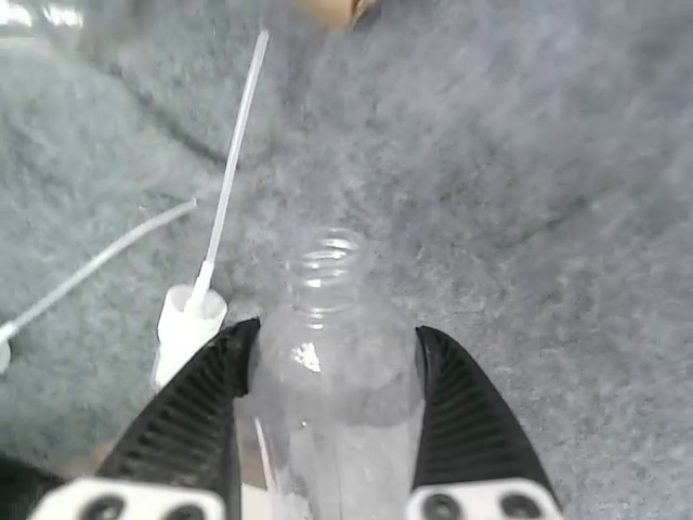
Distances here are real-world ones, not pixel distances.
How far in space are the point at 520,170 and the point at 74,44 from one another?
0.165 meters

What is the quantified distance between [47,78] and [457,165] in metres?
0.151

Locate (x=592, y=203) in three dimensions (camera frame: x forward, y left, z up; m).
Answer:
(0.189, -0.091, 0.022)

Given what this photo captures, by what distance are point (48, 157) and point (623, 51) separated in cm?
21.0

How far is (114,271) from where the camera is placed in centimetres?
19.7

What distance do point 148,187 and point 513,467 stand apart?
160mm

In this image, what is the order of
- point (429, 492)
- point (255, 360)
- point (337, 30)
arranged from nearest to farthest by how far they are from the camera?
point (429, 492) < point (255, 360) < point (337, 30)

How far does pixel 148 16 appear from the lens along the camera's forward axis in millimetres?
166

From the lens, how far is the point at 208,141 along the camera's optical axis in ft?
0.593

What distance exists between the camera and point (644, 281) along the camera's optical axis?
20.0cm

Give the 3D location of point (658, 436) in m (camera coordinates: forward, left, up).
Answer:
(0.225, -0.139, -0.081)

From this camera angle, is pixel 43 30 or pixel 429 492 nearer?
pixel 429 492

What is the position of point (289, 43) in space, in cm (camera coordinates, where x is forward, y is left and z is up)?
(17.0, 2.3, 7.5)

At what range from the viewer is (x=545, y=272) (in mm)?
200

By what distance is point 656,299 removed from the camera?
20.3cm

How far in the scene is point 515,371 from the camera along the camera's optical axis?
216mm

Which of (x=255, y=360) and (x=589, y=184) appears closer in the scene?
(x=255, y=360)

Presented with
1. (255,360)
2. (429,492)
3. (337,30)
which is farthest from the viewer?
(337,30)

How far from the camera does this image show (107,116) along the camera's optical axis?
177 mm

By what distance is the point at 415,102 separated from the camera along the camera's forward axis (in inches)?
6.97

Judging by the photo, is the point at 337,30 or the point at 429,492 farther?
the point at 337,30

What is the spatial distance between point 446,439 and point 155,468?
2.04 inches
